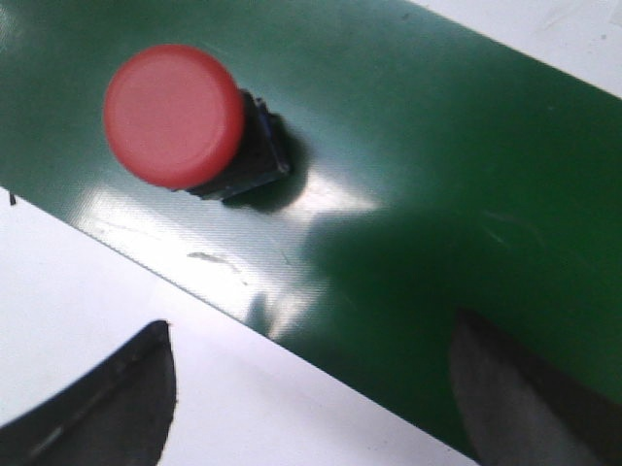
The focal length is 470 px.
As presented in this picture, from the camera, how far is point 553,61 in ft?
0.777

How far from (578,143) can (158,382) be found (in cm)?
16.6

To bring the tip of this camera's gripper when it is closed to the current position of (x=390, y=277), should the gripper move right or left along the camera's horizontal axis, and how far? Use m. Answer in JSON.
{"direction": "right", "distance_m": 0.029}

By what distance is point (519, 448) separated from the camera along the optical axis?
8.4 centimetres

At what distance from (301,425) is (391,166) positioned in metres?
0.156

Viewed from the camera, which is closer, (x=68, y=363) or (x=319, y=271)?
(x=319, y=271)

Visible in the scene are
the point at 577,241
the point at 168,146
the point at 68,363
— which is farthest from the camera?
the point at 68,363

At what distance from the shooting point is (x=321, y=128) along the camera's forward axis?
0.625 feet

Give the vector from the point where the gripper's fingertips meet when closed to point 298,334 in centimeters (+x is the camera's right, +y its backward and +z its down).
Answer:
(-0.7, -7.6, 1.4)

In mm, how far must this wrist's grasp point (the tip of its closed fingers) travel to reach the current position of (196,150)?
60

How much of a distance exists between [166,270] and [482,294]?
128 mm

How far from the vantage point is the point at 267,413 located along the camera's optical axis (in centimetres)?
26.3

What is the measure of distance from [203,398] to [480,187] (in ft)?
0.615

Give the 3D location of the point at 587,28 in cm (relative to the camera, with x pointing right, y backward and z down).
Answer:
(13.5, -23.7, -9.6)

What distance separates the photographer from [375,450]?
0.843ft

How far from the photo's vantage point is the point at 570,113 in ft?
0.592

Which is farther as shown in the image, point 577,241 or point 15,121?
point 15,121

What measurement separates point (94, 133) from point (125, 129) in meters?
0.088

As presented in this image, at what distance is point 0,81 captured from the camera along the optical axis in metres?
0.204

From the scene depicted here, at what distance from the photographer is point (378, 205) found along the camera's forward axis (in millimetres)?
189

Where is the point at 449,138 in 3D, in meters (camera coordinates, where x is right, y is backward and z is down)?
(0.052, -0.185, -0.033)

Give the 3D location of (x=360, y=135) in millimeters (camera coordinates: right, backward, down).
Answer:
(18, -189, -35)

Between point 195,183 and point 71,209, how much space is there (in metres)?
0.102

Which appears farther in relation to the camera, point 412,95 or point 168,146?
point 412,95

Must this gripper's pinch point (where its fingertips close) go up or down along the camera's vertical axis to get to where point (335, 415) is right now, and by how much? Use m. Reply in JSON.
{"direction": "down", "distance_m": 0.072}

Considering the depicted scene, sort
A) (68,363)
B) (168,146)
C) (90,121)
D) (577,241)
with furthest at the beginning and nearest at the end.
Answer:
(68,363)
(90,121)
(577,241)
(168,146)

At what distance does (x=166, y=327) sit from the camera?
11.1 centimetres
